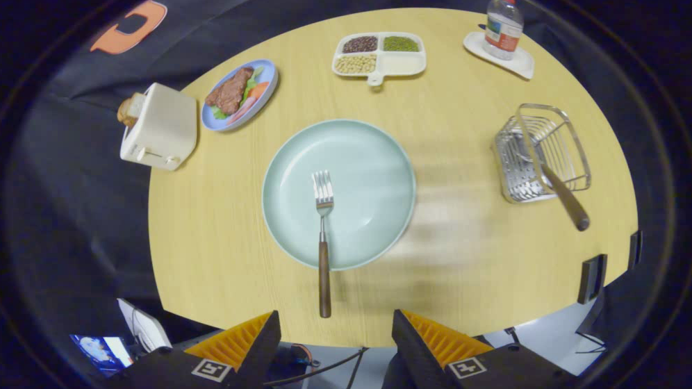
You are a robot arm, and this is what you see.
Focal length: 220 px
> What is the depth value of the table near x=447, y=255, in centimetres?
It's about 23.9 centimetres away.
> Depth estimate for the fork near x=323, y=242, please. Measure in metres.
Estimated at 0.258 metres.
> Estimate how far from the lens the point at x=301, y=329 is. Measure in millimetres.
264 millimetres from the camera.
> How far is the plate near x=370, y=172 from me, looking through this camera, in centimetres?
About 28.5 centimetres.
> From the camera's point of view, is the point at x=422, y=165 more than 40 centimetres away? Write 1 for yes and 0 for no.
0
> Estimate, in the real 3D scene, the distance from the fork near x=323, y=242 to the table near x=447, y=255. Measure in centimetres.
The distance is about 15.1 centimetres.
